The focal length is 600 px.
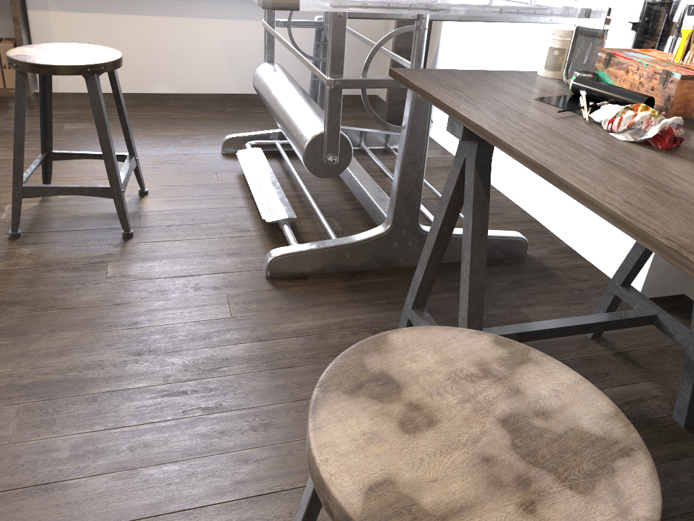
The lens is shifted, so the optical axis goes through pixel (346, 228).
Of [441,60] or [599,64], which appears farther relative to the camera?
[441,60]

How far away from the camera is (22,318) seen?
1.46m

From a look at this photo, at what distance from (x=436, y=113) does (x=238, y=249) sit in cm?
151

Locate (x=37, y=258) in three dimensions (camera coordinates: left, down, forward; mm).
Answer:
(881, 84, 1709)

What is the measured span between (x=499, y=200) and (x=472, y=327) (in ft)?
4.58

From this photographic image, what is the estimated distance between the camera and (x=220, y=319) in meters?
1.53

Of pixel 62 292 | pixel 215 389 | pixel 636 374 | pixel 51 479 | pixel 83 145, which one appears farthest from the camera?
pixel 83 145

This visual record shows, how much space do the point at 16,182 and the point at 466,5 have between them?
4.43 feet

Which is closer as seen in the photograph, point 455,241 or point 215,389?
point 215,389

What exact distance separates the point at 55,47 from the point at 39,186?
0.42 metres

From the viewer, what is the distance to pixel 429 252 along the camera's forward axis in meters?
1.20

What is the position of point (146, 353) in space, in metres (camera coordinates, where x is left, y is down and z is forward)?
(0.47, 0.29, 1.39)

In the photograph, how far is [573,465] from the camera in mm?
521

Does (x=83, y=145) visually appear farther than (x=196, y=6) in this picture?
No

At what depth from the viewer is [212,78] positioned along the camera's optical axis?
11.2 ft

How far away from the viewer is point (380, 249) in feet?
5.89

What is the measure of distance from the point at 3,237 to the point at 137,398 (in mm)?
870

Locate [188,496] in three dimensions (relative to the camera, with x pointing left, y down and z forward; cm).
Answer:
(28, 47, 106)

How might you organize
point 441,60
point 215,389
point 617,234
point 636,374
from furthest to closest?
point 441,60 > point 617,234 > point 636,374 > point 215,389

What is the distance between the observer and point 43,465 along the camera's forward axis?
3.57ft

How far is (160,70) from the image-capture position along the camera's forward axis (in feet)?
10.8

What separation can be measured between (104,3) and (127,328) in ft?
7.36

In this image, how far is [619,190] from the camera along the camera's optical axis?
0.73 m
